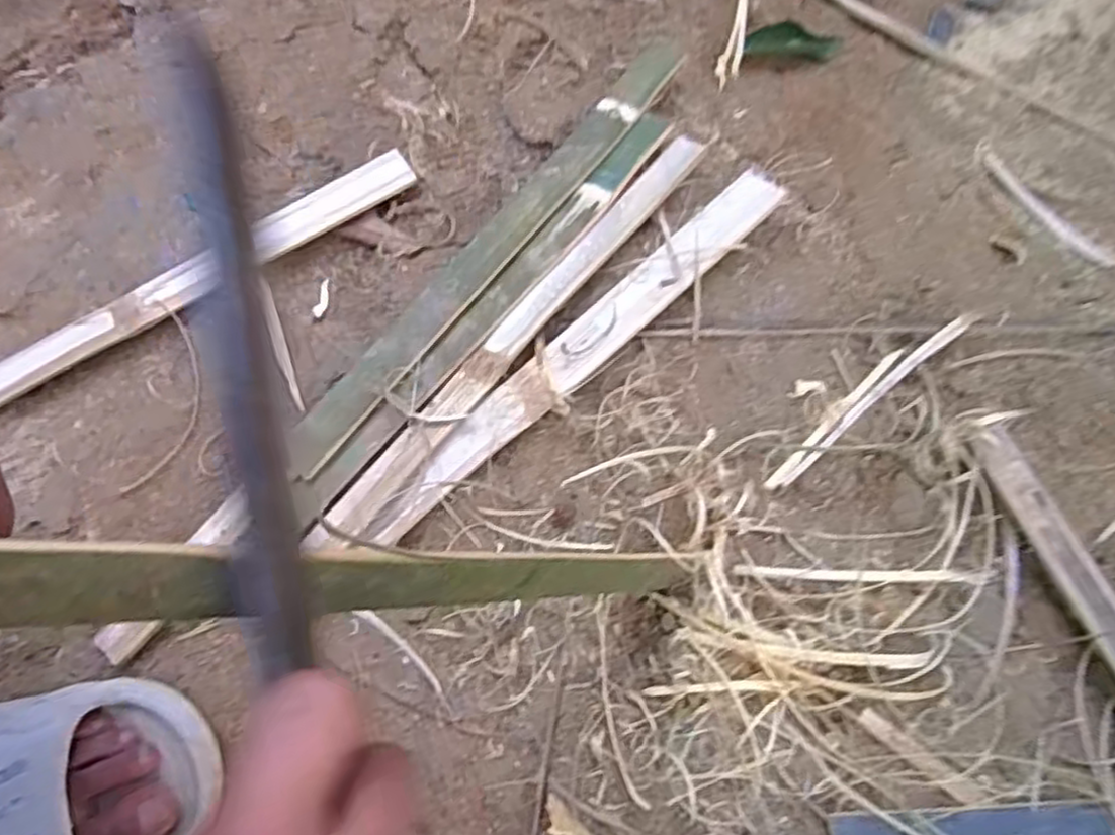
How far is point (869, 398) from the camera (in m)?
0.466
